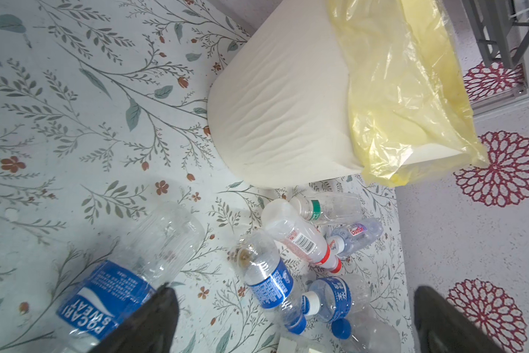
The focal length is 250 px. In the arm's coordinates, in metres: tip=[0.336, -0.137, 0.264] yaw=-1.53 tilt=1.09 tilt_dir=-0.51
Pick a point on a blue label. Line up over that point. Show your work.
Blue label: pixel (112, 292)
Going straight down, the gripper lands at: (136, 285)
Offset right in the image ~ -0.016 m
Offset up in the image ~ -0.004 m
Image right, in the arm's axes = (cos(yaw), sin(yaw)) = (cos(-1.53), sin(-1.53)) = (0.041, -0.999)
Image up, in the arm's axes = (-sin(yaw), cos(yaw)) = (0.999, 0.041)
Move = offset right * image right + offset up * image up = -0.016 * (0.041, -0.999) + (-0.004) * (0.999, 0.041) = (-0.005, 0.016) m
Target = tip + move = (0.336, -0.137) + (-0.005, 0.016) = (0.331, -0.121) m
Distance to move = sqrt((-0.005)**2 + 0.016**2) = 0.017 m
Lined up before moving (within 0.02 m)? 0.017 < 0.02, so yes
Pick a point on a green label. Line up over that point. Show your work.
Green label: pixel (316, 203)
Going straight down, the gripper lands at: (136, 285)
Offset right in the image ~ 0.275 m
Offset up in the image ~ 0.114 m
Image right, in the arm's axes = (cos(yaw), sin(yaw)) = (cos(-1.53), sin(-1.53)) = (0.041, -0.999)
Image up, in the arm's axes = (-sin(yaw), cos(yaw)) = (0.999, 0.041)
Move = offset right * image right + offset up * image up = 0.275 * (0.041, -0.999) + 0.114 * (0.999, 0.041) = (0.125, -0.270) m
Target = tip + move = (0.336, -0.137) + (0.125, -0.270) = (0.461, -0.407) m
Distance to move = sqrt(0.125**2 + (-0.270)**2) = 0.298 m
Lined up before moving (within 0.02 m)? 0.298 >= 0.02, so no
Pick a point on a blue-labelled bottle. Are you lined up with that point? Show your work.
Blue-labelled bottle: pixel (264, 272)
Going straight down, the gripper lands at: (136, 285)
Offset right in the image ~ 0.150 m
Offset up in the image ~ 0.008 m
Image right, in the arm's axes = (cos(yaw), sin(yaw)) = (cos(-1.53), sin(-1.53)) = (0.041, -0.999)
Image up, in the arm's axes = (-sin(yaw), cos(yaw)) = (0.999, 0.041)
Move = offset right * image right + offset up * image up = 0.150 * (0.041, -0.999) + 0.008 * (0.999, 0.041) = (0.014, -0.150) m
Target = tip + move = (0.336, -0.137) + (0.014, -0.150) = (0.350, -0.287) m
Distance to move = sqrt(0.014**2 + (-0.150)**2) = 0.151 m
Lined up (within 0.02 m)? 0.151 >= 0.02, so no
